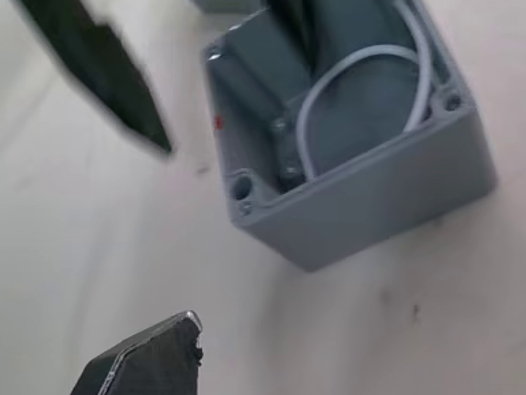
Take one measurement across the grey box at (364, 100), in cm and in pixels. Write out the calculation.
True span ≈ 7.0 cm
Edge pixels: (223, 174), (450, 56)
Span in pixels = √((450 - 223)² + (174 - 56)²) = 256 px
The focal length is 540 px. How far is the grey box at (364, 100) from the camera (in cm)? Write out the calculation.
Distance from the camera = focal length · true span / span in pixels = 540 · 7.0 / 256 = 14.8 cm
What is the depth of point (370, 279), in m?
0.173
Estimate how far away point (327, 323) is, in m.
0.171
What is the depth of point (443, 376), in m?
0.153
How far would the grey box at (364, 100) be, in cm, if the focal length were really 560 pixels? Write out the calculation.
Distance from the camera = focal length · true span / span in pixels = 560 · 7.0 / 256 = 15.3 cm
